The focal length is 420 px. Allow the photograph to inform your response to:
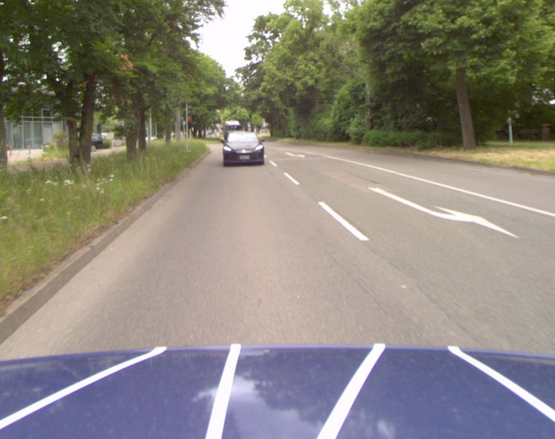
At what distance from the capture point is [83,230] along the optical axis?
19.5 feet

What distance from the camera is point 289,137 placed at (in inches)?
2102

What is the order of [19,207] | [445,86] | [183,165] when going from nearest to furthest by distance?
[19,207] < [183,165] < [445,86]

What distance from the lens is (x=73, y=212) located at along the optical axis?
22.4 ft

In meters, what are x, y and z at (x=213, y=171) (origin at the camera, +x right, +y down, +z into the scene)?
(-2.63, -1.94, 17.09)

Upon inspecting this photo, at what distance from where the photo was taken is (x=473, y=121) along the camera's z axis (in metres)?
21.2

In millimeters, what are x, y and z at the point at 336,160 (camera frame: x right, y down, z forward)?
(2883, -2952, 21390)

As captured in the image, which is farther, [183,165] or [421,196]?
[183,165]

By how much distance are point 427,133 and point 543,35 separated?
9308mm

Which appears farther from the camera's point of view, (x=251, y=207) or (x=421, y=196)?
(x=421, y=196)

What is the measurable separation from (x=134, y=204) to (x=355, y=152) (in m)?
20.7

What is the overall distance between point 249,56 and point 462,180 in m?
43.0

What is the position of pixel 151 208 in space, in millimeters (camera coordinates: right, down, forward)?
(-2712, -240, 9019)

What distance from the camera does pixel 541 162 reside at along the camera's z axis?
15.4 metres

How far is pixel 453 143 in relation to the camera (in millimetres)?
21297

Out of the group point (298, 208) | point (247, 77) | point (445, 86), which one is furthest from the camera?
point (247, 77)

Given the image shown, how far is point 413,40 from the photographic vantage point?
1676 cm

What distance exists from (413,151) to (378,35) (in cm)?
705

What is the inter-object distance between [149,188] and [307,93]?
29415mm

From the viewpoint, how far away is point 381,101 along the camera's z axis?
25581mm

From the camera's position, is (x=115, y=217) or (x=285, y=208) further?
(x=285, y=208)

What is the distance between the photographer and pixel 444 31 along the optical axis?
600 inches

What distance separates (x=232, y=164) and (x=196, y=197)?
7.14 m
